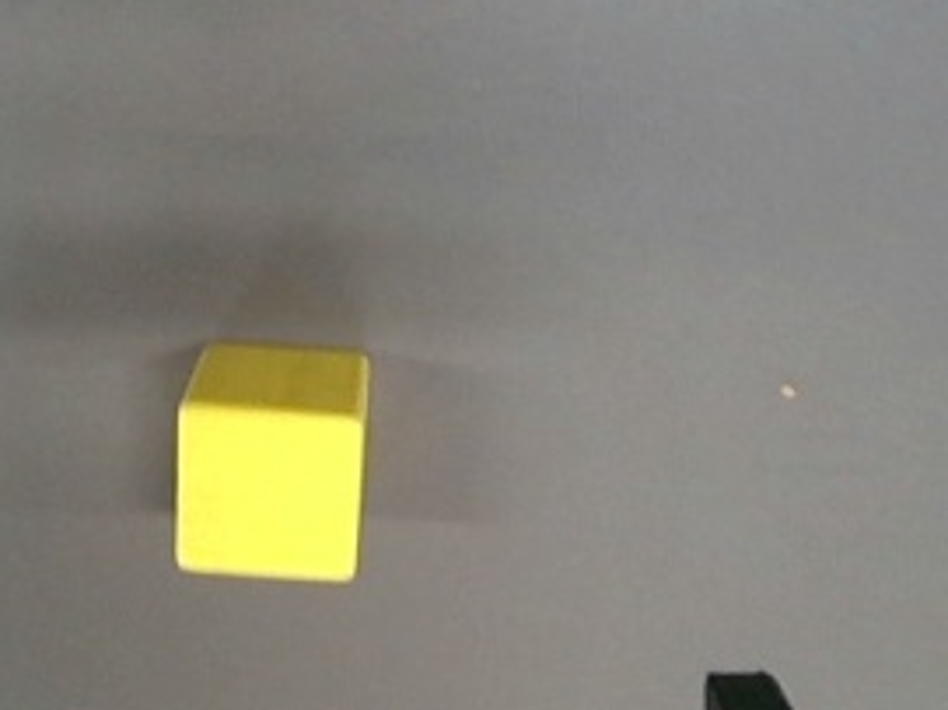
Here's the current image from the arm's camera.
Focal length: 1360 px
[request] Looking at the yellow block at pixel (x=274, y=466), how wide is it (cm)?
[reply] Just about 5.2 centimetres.
[request] What is the distance between the camera and the yellow block at pixel (x=274, y=466) (cm)?
[reply] Its depth is about 36.3 centimetres.
